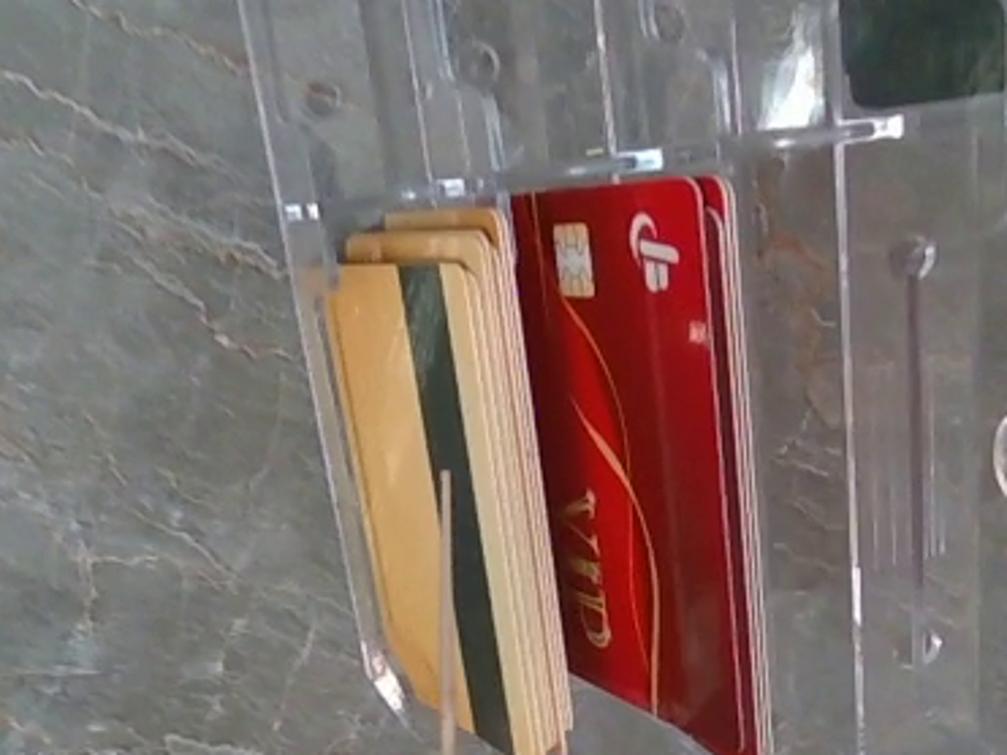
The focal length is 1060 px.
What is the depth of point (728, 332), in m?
0.139
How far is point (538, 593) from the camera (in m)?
0.171
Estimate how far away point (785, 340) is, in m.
0.224
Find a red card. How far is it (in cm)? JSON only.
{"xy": [625, 365], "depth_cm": 15.6}
